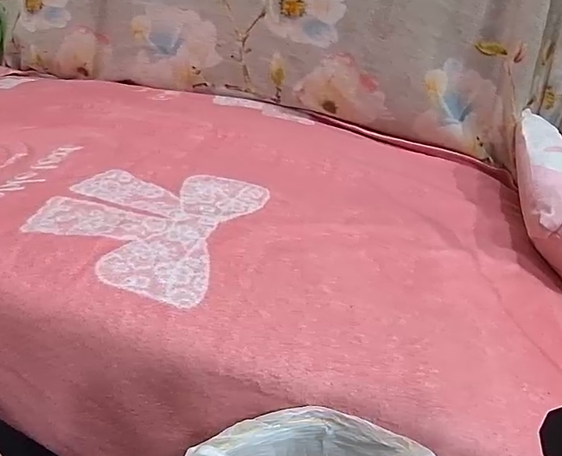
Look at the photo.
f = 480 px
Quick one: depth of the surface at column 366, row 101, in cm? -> Maybe 91.9 cm.
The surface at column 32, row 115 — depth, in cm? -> It's roughly 74.2 cm from the lens.
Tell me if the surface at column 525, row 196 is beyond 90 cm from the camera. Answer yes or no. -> no
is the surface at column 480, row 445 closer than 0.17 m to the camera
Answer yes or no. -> no
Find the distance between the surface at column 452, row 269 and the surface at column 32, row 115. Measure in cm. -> Close to 70.1 cm.
